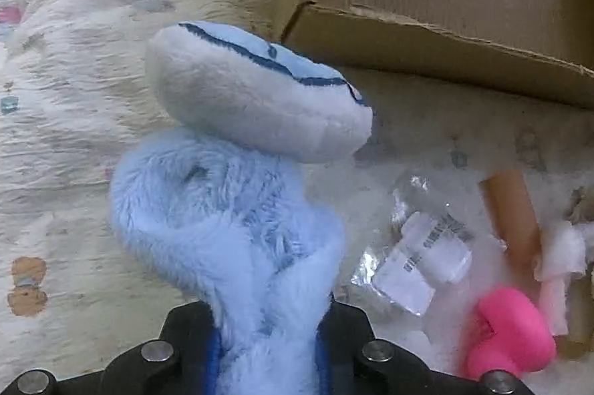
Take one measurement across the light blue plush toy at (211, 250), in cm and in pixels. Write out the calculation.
Actual span ≈ 5.4 cm
Edge pixels: (124, 245), (341, 258)
Span in the image = √((341 - 124)² + (258 - 245)²) = 217 px
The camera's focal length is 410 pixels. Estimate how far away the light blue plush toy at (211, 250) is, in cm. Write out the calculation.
Distance from the camera = focal length · actual span / span in the image = 410 · 5.4 / 217 = 10.2 cm
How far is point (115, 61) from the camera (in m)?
0.188
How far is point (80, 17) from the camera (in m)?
0.194
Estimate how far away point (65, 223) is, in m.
0.174
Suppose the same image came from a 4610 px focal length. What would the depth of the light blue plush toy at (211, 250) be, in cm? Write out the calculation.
Distance from the camera = focal length · actual span / span in the image = 4610 · 5.4 / 217 = 114.7 cm
